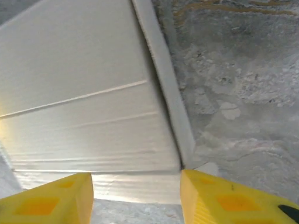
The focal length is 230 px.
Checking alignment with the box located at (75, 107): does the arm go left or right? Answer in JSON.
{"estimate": "left"}
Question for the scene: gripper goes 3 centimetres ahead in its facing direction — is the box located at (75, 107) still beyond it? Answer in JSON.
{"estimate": true}
